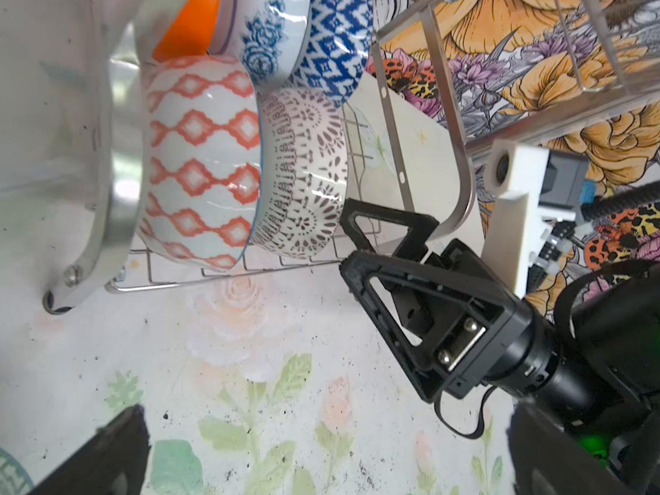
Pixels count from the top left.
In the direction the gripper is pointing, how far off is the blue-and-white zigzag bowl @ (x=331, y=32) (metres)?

0.247 meters.

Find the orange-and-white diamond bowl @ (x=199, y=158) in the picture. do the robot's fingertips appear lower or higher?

Lower.

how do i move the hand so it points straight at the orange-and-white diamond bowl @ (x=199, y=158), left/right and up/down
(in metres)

0.056 meters to the left / 0.037 meters up.

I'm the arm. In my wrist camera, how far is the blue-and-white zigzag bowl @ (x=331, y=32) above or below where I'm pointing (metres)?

0.080 meters up.

